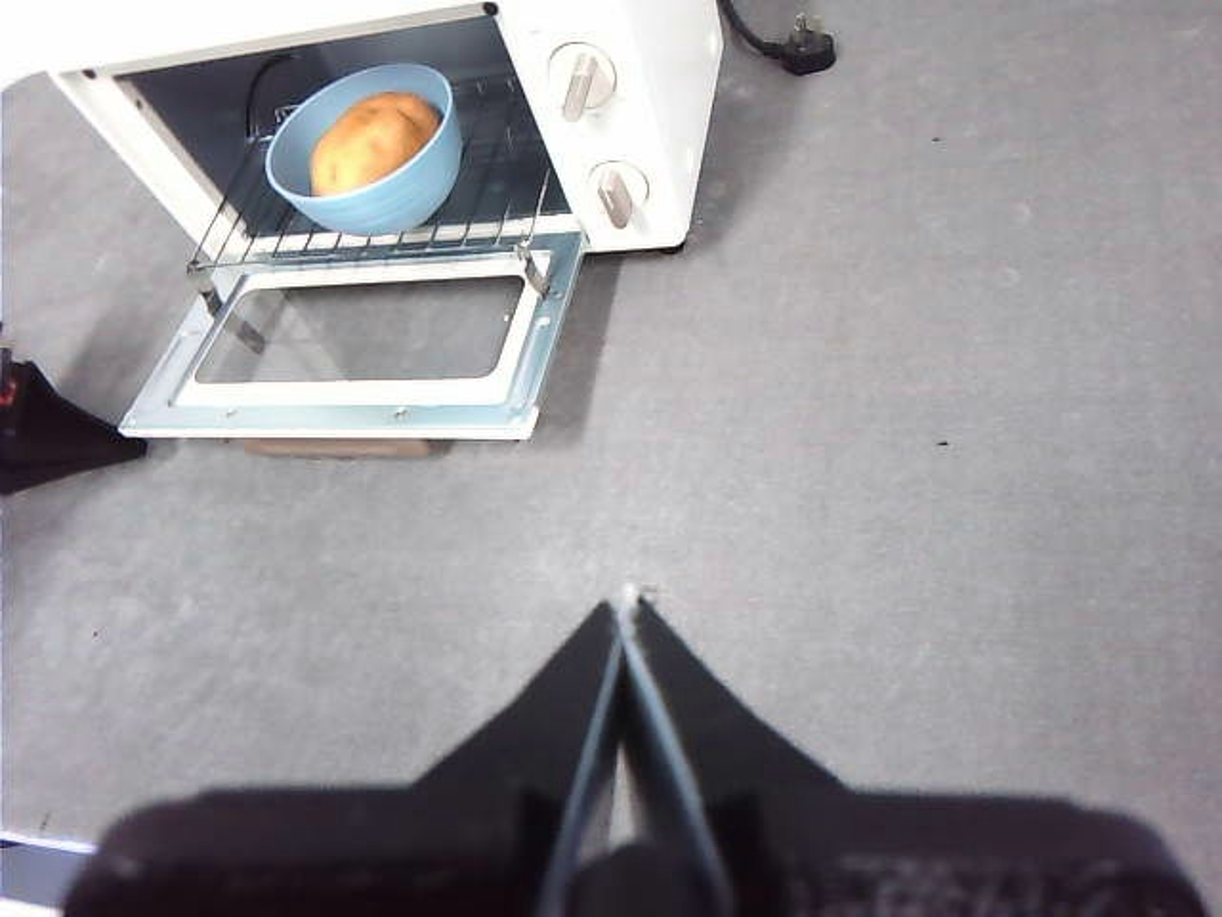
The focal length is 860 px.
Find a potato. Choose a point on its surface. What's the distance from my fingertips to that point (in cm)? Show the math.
Where the fingertips would meet: pixel (625, 622), depth: about 13.4 cm
Potato: pixel (375, 140), depth: about 50.3 cm
Ahead = object depth - fingertip depth = 50.3 - 13.4 = 36.9 cm
Right of the fingertips: about -14.6 cm
Down from the fingertips: about -21.0 cm
Straight-line distance = sqrt(ahead^2 + right^2 + down^2) = sqrt(36.9^2 + (-14.6)^2 + (-21.0)^2) = 44.9 cm
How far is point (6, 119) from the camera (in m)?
0.951
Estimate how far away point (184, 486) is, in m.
0.584
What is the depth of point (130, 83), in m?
0.517
